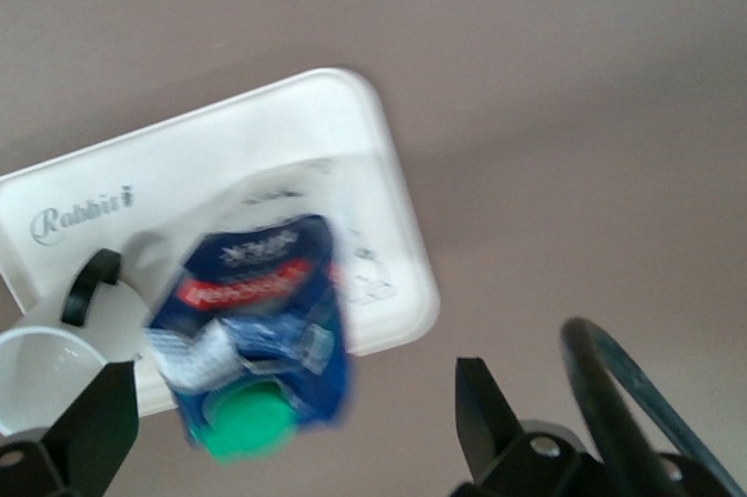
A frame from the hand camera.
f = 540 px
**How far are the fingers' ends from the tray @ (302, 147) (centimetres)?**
approximately 23.0 centimetres

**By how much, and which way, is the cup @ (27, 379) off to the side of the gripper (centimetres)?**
left 19.9 centimetres

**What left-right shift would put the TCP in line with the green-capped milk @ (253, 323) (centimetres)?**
left 2.0 centimetres

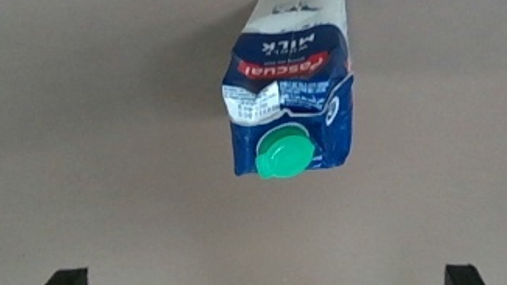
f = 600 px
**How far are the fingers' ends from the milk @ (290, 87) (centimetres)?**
approximately 18.1 centimetres

